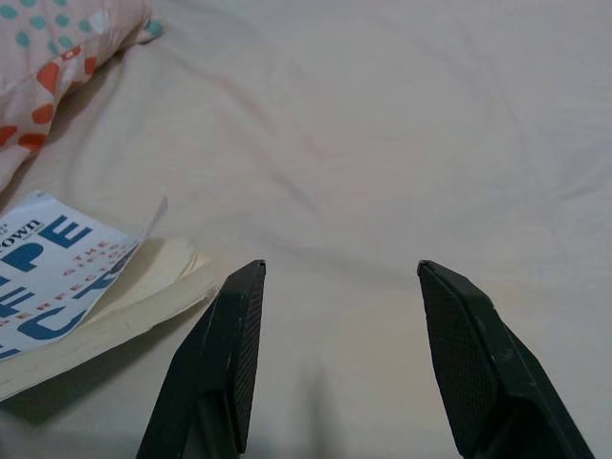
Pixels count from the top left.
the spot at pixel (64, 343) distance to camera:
19.1 cm.
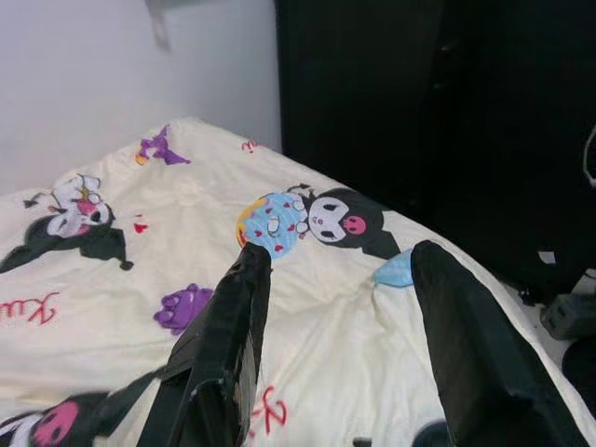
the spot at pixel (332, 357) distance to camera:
40.9 cm.
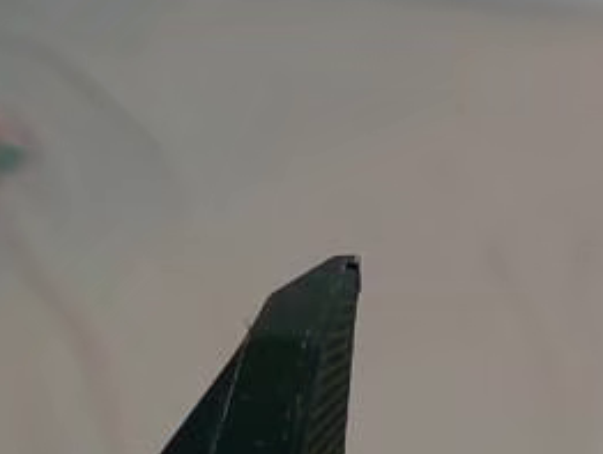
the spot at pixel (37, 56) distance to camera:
86.1 cm.
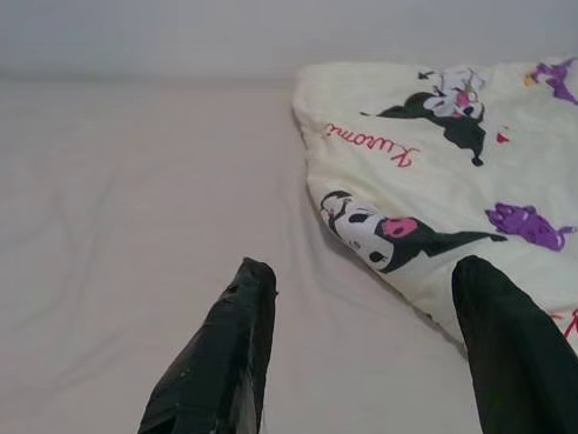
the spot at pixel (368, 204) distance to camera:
59.9 cm.
